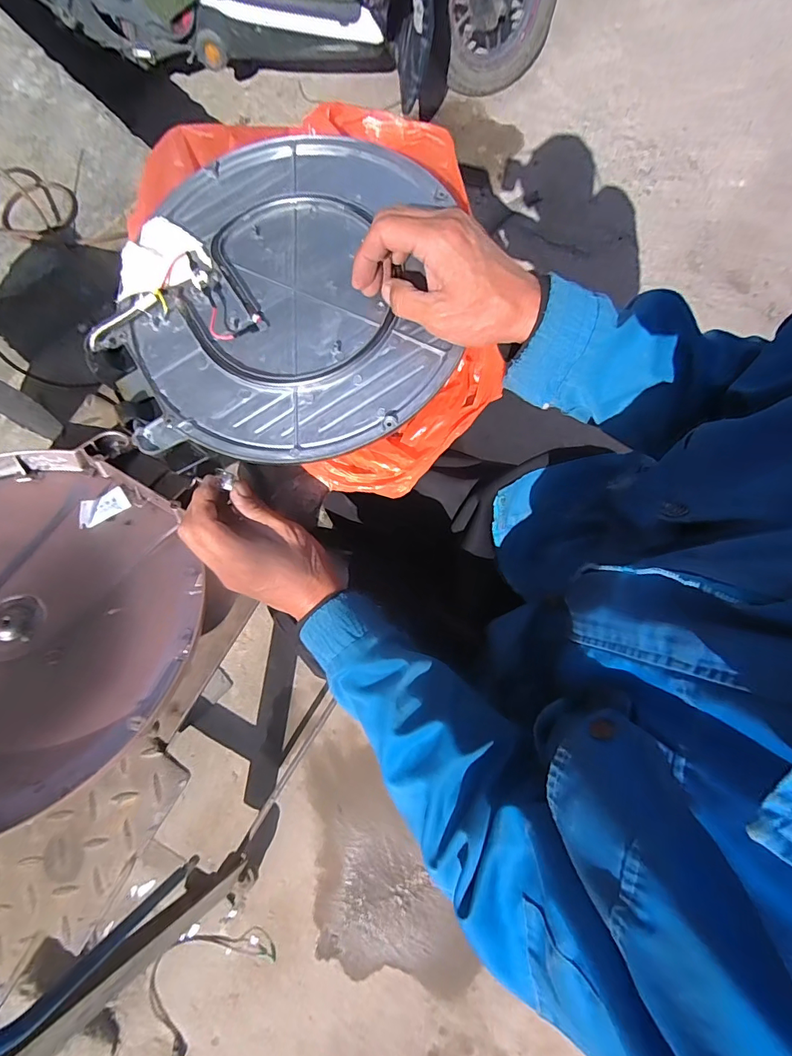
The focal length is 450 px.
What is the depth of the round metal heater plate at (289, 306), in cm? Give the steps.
Edge pixels: (87, 346), (463, 349)
Actual size ≈ 33.0 cm
Size in the image = √((463 − 87)² + (349 − 346)²) = 376 px
Distance = focal length × actual size / size in the image = 450 × 33.0 / 376 = 39.5 cm
